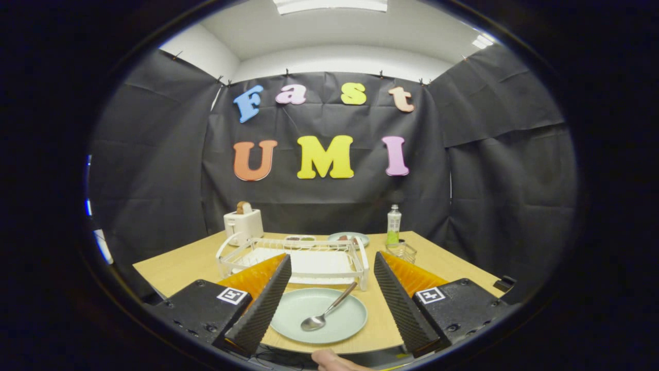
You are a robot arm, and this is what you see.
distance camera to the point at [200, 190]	87.9 cm.
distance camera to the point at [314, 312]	25.2 cm.
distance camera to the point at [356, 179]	100.3 cm.
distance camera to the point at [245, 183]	97.0 cm.
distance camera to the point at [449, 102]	78.7 cm.
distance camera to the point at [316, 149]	100.0 cm.
